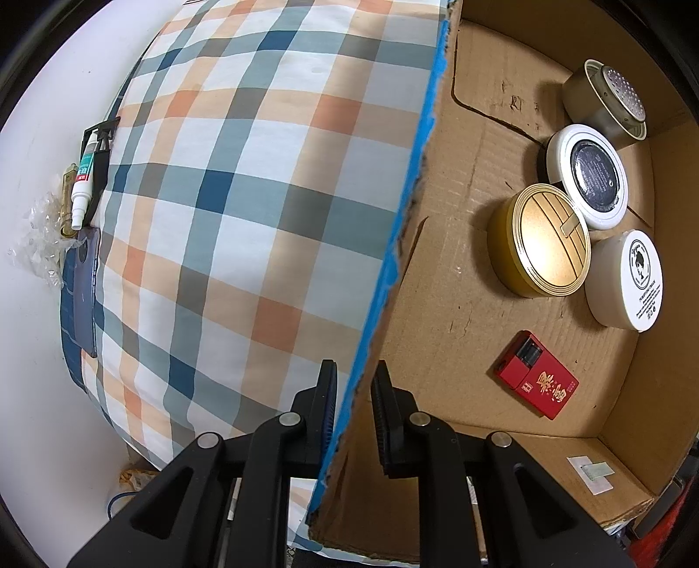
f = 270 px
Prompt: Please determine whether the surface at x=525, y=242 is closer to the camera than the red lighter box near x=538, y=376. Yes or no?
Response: yes

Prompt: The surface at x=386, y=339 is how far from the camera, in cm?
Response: 15.7 cm

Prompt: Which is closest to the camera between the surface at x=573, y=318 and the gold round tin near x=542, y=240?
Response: the gold round tin near x=542, y=240

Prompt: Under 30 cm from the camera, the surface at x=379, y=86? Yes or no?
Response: yes

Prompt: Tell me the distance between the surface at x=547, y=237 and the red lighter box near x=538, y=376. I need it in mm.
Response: 87 mm

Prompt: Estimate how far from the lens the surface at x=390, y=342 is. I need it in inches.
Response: 6.2 in

